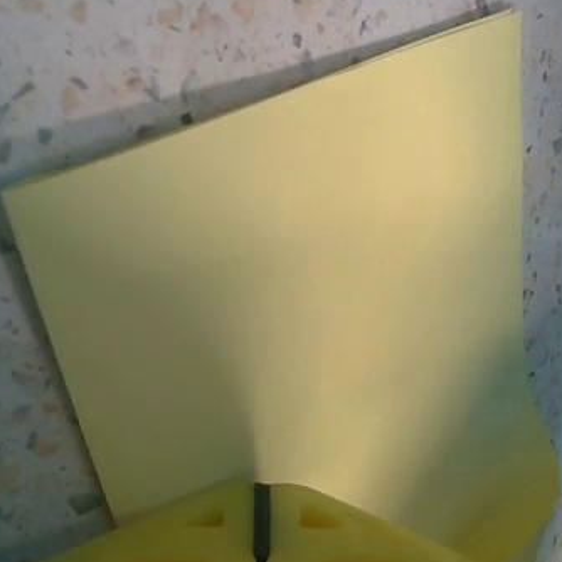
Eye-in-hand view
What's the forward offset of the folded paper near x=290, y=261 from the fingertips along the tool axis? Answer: 0.6 in
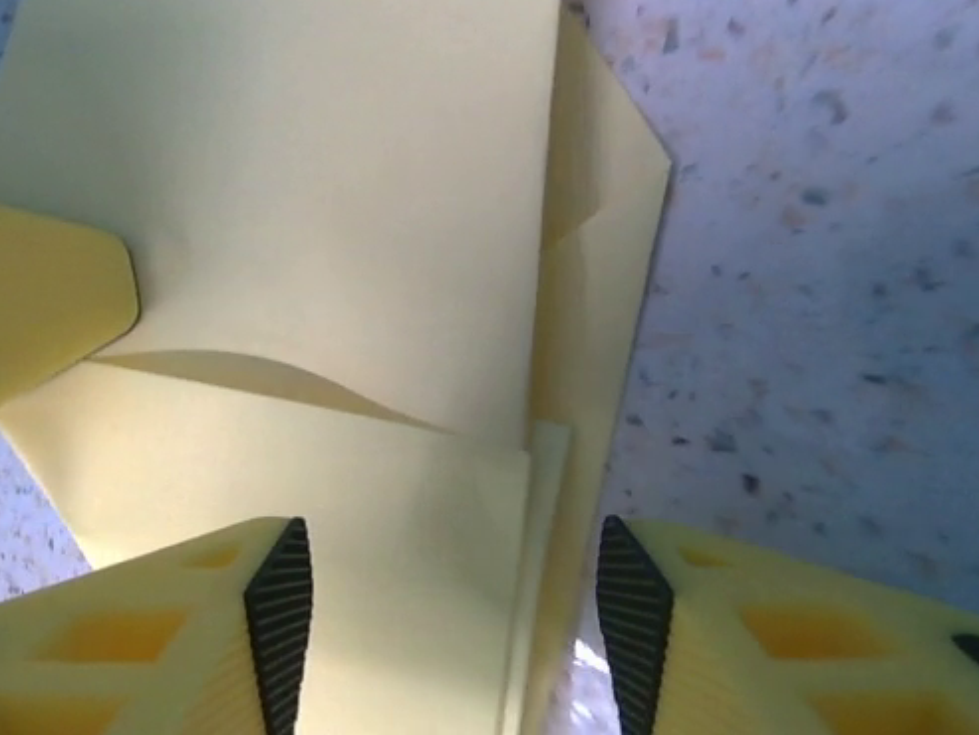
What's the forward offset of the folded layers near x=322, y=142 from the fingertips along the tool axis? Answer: 1.9 in
